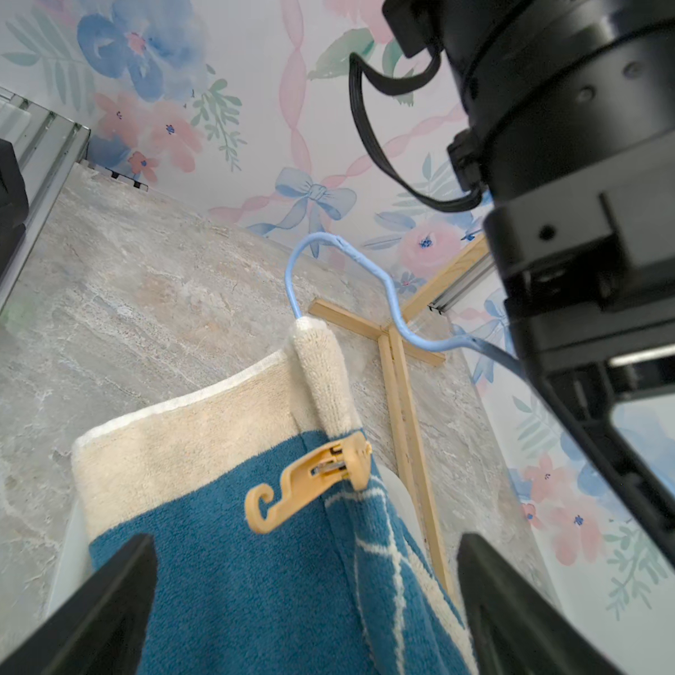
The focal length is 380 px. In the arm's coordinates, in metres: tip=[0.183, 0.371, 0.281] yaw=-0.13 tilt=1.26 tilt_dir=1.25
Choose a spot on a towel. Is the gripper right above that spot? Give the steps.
Towel: at (240, 583)
Going straight down, the gripper lands at: (182, 618)
Error right in the picture: about 0.021 m
Error up in the picture: about 0.014 m
Picture right, in the arm's axes = (cos(yaw), sin(yaw)) = (cos(-0.13), sin(-0.13)) = (0.992, -0.130)
Picture up, in the arm's axes = (-sin(yaw), cos(yaw)) = (0.130, 0.992)
Move = error right * picture right + error up * picture up = 0.021 * (0.992, -0.130) + 0.014 * (0.130, 0.992) = (0.023, 0.011) m
Goal = tip + move = (0.183, 0.371) + (0.023, 0.011) = (0.206, 0.382) m
Distance to move = sqrt(0.023^2 + 0.011^2) = 0.025 m
Lined up (within 0.02 m)? 0.025 >= 0.02, so no
